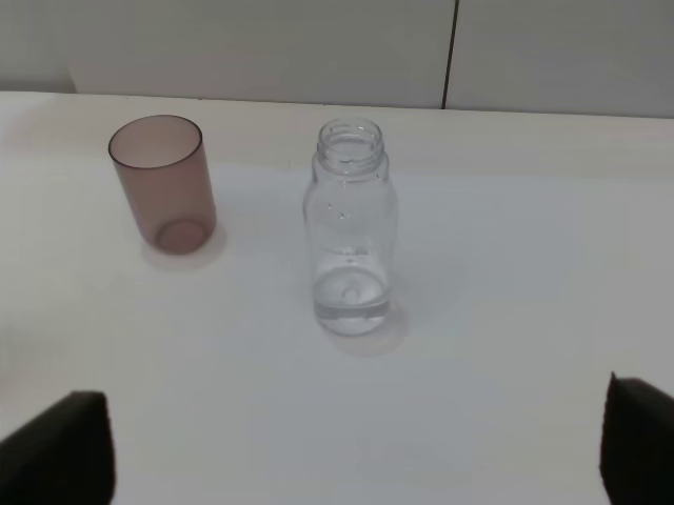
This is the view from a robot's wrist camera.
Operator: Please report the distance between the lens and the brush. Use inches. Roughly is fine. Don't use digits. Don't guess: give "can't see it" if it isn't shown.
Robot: can't see it
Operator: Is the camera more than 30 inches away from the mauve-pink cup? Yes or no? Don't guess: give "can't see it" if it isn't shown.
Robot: No.
